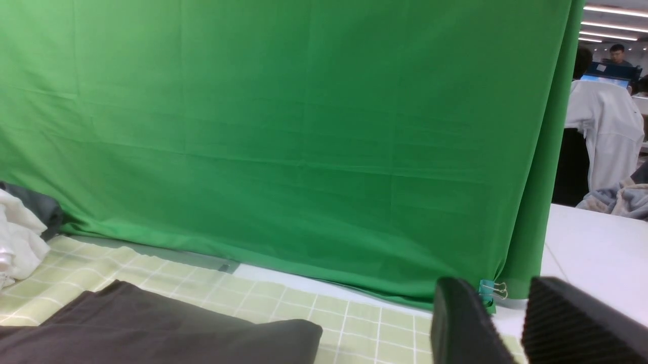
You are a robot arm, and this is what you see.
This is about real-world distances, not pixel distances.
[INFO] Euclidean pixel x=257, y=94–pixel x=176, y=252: 29.5 cm
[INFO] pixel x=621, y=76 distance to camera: 433.8 cm
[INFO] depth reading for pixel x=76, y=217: 79.4 cm
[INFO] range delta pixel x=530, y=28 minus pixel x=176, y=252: -17.8 cm
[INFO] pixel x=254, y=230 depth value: 75.7 cm
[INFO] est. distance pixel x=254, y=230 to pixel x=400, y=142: 28.0 cm
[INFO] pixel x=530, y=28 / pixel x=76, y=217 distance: 76.4 cm
